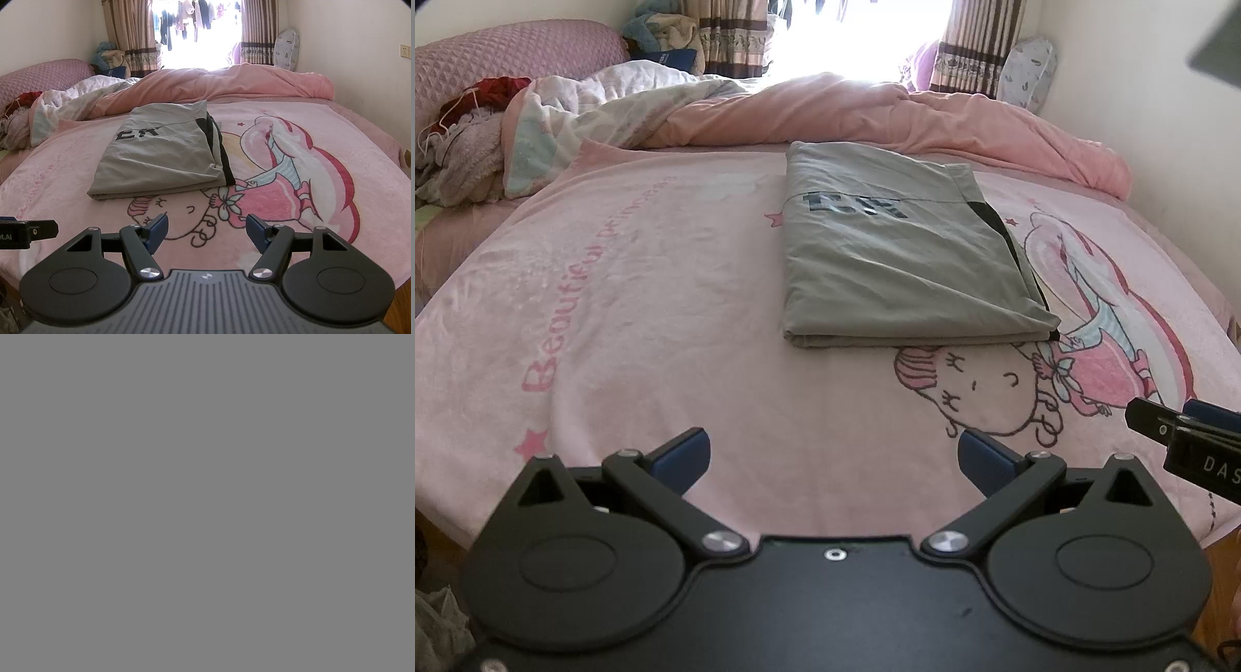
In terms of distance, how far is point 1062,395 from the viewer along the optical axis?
31.5 centimetres

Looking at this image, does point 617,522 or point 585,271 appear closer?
point 617,522

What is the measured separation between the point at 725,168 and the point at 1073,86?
7.411ft

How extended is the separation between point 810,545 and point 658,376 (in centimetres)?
25.6

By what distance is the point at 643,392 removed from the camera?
10.30 inches

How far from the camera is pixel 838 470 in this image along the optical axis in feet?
0.800

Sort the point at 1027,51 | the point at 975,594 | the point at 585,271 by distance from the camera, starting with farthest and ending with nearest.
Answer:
the point at 1027,51 > the point at 585,271 > the point at 975,594

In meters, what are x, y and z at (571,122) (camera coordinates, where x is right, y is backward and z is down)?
(-0.599, -0.600, -0.484)

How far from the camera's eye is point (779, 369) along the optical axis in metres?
0.300

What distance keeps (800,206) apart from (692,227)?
0.478 feet

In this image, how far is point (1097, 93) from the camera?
140.8cm

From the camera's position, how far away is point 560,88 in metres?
0.643

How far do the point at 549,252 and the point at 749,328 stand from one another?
1.004 ft

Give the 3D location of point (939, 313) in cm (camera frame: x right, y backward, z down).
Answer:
(8.9, -32.3, -2.1)

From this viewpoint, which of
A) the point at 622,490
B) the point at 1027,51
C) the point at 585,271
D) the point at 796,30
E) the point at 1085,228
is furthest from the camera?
the point at 796,30

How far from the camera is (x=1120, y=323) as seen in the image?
1.345ft

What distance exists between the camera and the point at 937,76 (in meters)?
2.077

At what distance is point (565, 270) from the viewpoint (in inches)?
13.76

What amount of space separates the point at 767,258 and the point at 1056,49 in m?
2.649

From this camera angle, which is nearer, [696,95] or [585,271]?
[585,271]

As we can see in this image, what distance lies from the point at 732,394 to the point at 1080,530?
254 mm

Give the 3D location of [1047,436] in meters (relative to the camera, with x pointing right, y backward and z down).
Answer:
(0.179, -0.282, 0.085)

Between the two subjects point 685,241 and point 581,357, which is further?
point 685,241
